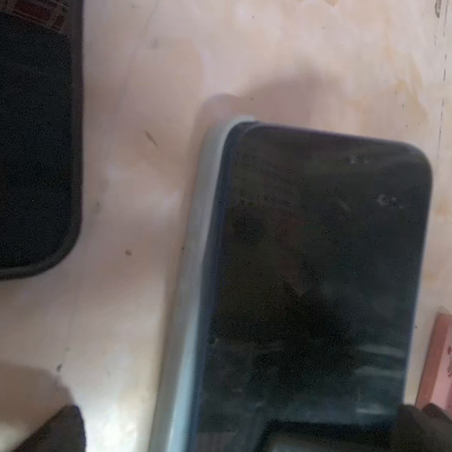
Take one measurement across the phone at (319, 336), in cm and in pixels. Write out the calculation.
Real size ≈ 8.6 cm
Endpoints: (166, 326), (410, 343)
Size in the image = √((410 − 166)² + (343 − 326)²) = 245 px
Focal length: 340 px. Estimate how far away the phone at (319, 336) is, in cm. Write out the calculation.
Depth = focal length × real size ÷ size in the image = 340 × 8.6 ÷ 245 = 11.9 cm
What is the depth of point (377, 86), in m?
0.189
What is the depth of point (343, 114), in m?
0.170
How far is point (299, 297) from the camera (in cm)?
11.4
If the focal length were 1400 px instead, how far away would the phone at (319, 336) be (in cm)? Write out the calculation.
Depth = focal length × real size ÷ size in the image = 1400 × 8.6 ÷ 245 = 49.1 cm
